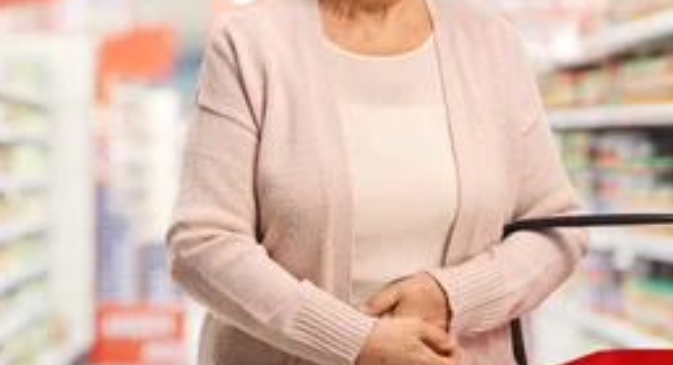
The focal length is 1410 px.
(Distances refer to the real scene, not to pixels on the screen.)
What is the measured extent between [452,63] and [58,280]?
28.1 ft

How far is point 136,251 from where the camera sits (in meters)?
13.6

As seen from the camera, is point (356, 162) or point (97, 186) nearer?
point (356, 162)

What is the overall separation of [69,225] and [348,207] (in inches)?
337

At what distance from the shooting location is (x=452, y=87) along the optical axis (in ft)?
6.12

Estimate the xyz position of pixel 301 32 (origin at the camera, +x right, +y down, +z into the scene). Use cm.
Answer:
(-5, -20, 185)

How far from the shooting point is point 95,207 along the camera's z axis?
34.0 feet

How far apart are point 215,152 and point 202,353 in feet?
1.00

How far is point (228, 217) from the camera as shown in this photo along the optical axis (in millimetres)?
1759

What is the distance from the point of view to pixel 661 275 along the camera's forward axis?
5764 millimetres

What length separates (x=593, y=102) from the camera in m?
6.23

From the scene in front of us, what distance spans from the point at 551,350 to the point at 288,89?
559 centimetres

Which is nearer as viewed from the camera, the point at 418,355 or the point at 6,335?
the point at 418,355

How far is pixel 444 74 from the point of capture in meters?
1.87

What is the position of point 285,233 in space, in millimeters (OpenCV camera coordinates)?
(-64, 64, 1795)

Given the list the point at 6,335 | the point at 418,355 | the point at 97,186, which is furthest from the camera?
the point at 97,186

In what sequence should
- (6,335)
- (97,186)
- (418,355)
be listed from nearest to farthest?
(418,355)
(6,335)
(97,186)

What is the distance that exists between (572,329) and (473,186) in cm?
510

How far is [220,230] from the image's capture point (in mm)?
1748

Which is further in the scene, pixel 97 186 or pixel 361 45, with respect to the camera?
pixel 97 186

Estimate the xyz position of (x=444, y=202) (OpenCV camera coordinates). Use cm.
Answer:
(14, 3, 181)

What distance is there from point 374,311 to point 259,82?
1.08 ft

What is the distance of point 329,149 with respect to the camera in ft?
5.85
